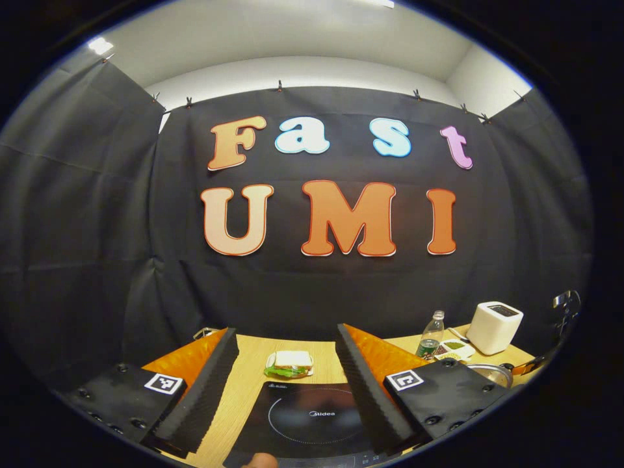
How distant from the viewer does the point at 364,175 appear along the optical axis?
0.77 meters

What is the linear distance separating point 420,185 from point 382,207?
221 millimetres

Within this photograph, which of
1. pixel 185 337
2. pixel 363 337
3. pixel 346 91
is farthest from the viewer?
pixel 346 91

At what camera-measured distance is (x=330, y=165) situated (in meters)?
0.79

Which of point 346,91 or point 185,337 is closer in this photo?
point 185,337

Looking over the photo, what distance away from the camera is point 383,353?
0.10 m

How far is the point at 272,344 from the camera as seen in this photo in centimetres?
61.2

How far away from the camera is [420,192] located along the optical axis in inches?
29.92

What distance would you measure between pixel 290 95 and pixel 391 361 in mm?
1194

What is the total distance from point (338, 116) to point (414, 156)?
39.9 cm

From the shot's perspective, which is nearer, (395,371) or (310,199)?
(395,371)

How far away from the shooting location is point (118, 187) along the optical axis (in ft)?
1.71

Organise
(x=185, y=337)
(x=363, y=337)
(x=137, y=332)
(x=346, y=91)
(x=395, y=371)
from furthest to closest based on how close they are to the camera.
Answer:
(x=346, y=91) > (x=185, y=337) > (x=137, y=332) > (x=363, y=337) > (x=395, y=371)

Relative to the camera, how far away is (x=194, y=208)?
0.81m

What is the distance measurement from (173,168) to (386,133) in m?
1.03

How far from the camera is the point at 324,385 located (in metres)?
0.39

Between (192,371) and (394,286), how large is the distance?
0.78 meters

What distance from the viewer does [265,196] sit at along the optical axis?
0.78 metres

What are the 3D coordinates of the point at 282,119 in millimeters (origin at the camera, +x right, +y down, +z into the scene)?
(-117, -608, 831)

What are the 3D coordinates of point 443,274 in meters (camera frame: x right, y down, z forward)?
(0.560, 0.186, 0.730)

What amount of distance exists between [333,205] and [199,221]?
56.8 centimetres

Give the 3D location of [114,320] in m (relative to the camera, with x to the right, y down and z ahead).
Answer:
(-0.682, 0.356, 0.414)

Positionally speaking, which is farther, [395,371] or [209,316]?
[209,316]
